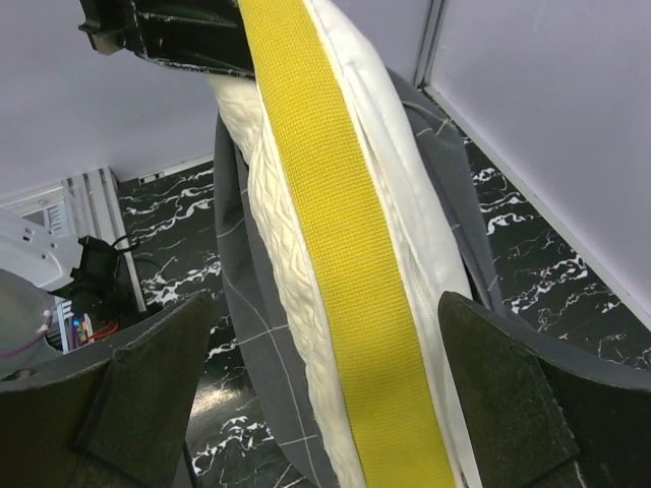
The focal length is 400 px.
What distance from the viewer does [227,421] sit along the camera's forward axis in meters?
0.548

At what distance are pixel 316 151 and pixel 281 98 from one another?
0.027m

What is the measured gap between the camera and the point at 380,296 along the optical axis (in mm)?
157

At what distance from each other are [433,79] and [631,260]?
1.854 ft

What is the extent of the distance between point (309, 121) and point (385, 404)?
11.9 cm

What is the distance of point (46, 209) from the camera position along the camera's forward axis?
72.5cm

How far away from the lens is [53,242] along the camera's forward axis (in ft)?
1.570

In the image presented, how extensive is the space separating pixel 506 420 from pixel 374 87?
0.129 meters

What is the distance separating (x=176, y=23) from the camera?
189 millimetres

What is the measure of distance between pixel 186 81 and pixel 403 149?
2.208ft

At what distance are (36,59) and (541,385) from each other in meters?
0.760

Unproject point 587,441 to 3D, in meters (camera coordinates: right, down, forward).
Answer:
(0.043, 0.032, 0.065)

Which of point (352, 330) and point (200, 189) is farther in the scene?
point (200, 189)

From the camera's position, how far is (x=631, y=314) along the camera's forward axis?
639mm

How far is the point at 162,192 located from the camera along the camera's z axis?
29.69 inches

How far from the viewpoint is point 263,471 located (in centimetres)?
51.8

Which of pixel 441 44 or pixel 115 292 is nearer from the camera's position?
pixel 115 292

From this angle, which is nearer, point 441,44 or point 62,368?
point 62,368

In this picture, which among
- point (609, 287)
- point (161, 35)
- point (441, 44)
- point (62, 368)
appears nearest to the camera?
point (62, 368)

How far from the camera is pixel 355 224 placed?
0.155 metres

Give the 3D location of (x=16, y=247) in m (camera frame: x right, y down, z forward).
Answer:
(-0.349, -0.001, 0.439)

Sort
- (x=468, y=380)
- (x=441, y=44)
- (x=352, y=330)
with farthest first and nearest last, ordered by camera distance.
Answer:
(x=441, y=44) > (x=352, y=330) > (x=468, y=380)

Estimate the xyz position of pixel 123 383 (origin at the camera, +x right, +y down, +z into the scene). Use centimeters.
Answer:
(-4.6, 3.0, 8.8)
